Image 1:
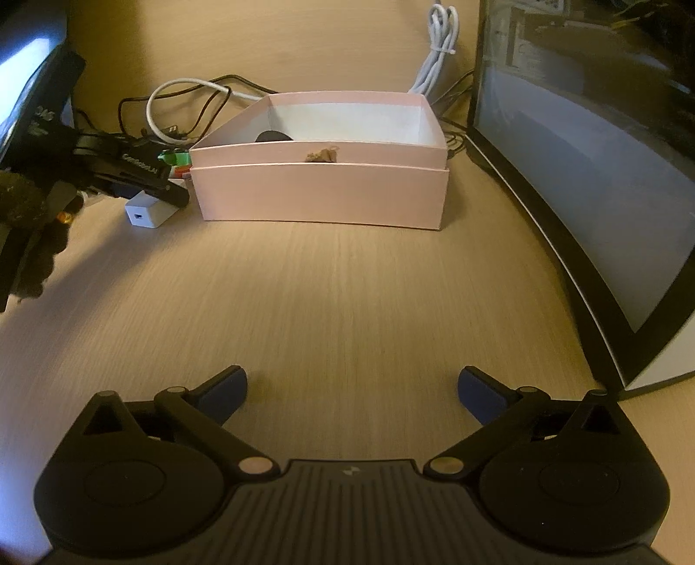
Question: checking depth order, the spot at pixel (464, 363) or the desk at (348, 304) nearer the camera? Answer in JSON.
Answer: {"result": "spot at pixel (464, 363)"}

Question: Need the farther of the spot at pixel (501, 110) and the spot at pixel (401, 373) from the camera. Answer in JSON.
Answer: {"result": "spot at pixel (501, 110)"}

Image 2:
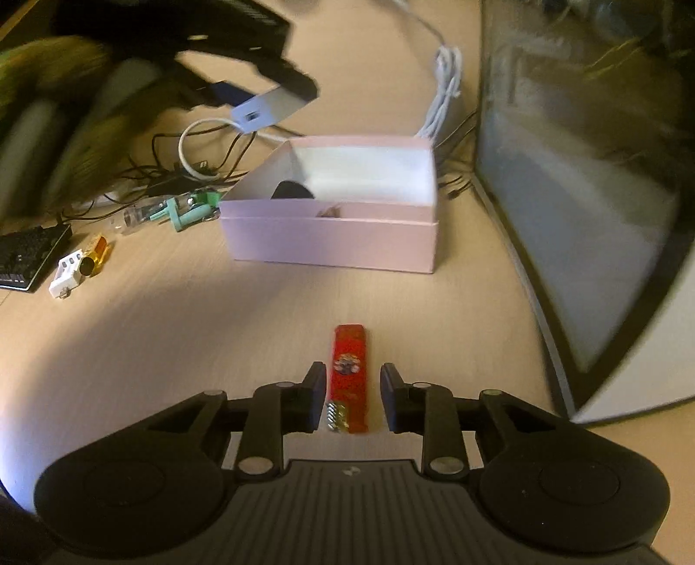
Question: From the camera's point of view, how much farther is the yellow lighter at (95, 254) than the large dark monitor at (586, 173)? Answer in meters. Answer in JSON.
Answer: {"result_m": 0.164}

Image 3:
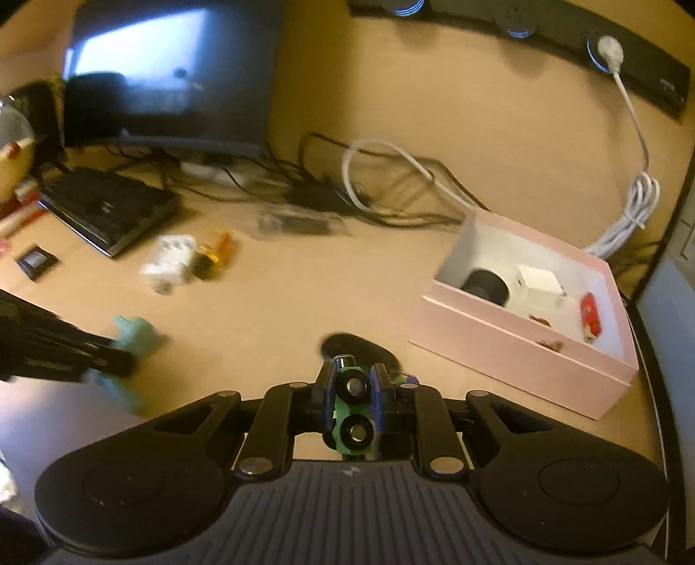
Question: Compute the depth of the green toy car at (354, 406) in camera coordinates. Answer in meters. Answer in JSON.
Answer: {"result_m": 0.118}

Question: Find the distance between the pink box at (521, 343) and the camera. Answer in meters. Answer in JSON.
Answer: {"result_m": 0.220}

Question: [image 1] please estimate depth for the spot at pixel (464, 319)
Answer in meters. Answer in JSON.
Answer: {"result_m": 0.176}

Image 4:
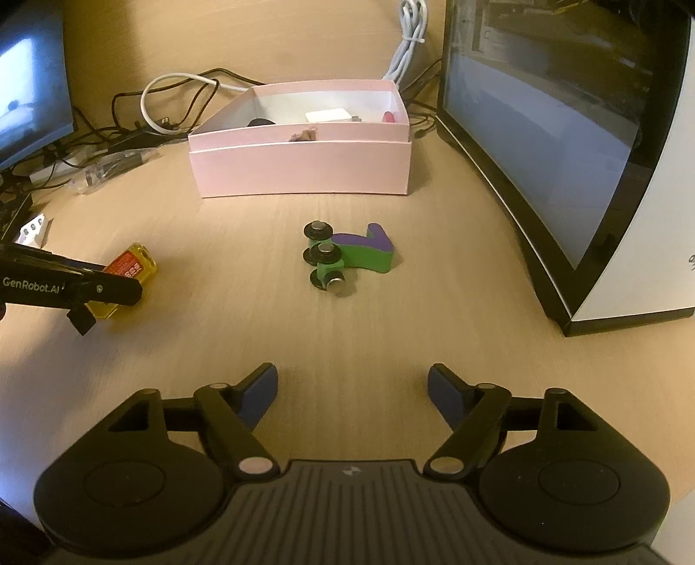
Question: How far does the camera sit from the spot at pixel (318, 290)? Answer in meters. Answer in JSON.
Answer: {"result_m": 0.204}

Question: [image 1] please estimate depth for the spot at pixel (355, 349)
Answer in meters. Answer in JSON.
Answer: {"result_m": 0.162}

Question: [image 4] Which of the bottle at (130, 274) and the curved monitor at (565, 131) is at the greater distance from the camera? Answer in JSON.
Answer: {"result": "bottle"}

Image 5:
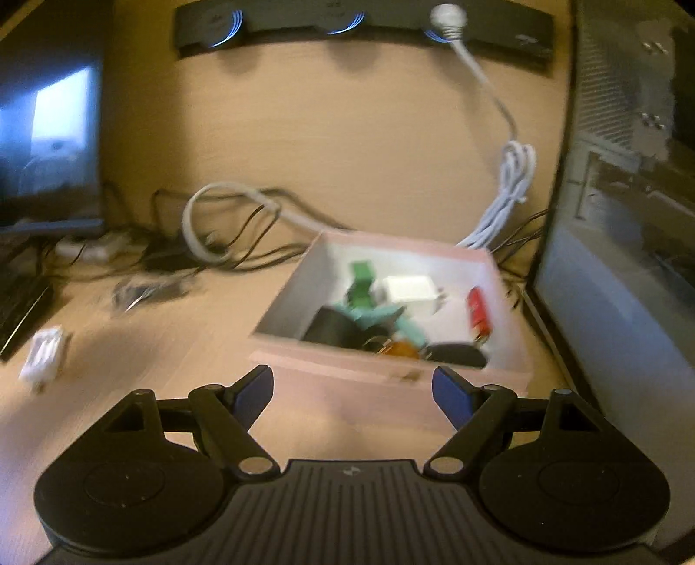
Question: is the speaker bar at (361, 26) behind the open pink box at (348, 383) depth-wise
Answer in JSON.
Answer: {"result": true}

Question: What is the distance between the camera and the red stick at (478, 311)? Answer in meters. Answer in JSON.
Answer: {"result_m": 0.325}

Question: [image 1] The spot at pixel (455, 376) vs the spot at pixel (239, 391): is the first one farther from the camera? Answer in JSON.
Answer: {"result": true}

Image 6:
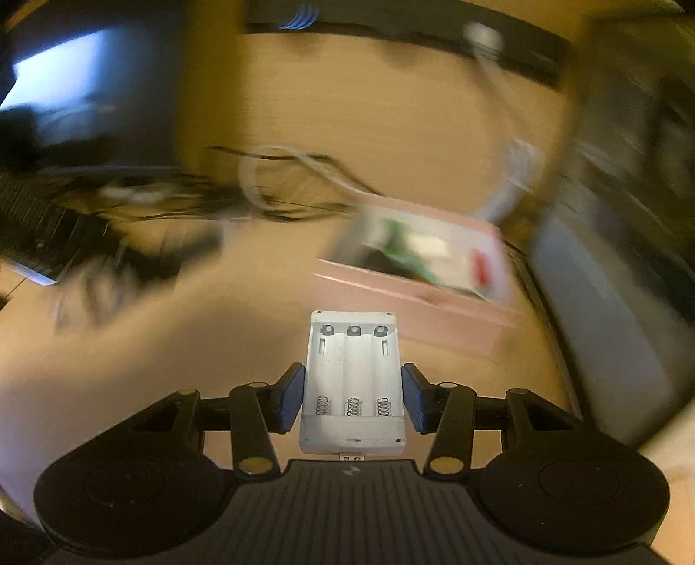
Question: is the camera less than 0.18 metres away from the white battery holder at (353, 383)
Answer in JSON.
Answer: {"result": true}

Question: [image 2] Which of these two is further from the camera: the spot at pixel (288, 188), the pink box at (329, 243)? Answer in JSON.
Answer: {"result": "spot at pixel (288, 188)"}

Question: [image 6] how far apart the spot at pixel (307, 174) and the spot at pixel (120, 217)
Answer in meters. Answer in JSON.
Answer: {"result_m": 0.353}

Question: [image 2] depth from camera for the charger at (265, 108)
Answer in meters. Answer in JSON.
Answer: {"result_m": 0.169}

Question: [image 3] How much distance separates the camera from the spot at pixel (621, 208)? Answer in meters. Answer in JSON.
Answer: {"result_m": 0.326}

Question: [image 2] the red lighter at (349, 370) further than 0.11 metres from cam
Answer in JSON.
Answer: {"result": true}

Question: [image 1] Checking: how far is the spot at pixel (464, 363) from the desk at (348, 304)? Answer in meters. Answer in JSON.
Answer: {"result_m": 0.072}

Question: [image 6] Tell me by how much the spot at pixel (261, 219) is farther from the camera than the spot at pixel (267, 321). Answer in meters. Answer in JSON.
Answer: {"result_m": 0.164}

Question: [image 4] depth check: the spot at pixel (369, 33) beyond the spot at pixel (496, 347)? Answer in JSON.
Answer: {"result": true}

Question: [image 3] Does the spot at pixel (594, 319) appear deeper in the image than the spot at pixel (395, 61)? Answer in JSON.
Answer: {"result": false}

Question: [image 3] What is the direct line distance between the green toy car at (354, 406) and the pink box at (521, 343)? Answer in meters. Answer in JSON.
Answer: {"result_m": 0.163}

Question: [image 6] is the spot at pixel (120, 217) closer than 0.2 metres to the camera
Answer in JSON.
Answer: {"result": false}

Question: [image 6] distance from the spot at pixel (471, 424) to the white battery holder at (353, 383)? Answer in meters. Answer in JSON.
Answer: {"result_m": 0.059}

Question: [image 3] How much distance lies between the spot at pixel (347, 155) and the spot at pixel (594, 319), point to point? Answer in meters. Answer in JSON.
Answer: {"result_m": 0.375}

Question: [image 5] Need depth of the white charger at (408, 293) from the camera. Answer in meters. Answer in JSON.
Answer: {"result_m": 0.344}

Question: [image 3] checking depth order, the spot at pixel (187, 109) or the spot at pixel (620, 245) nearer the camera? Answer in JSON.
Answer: {"result": "spot at pixel (620, 245)"}

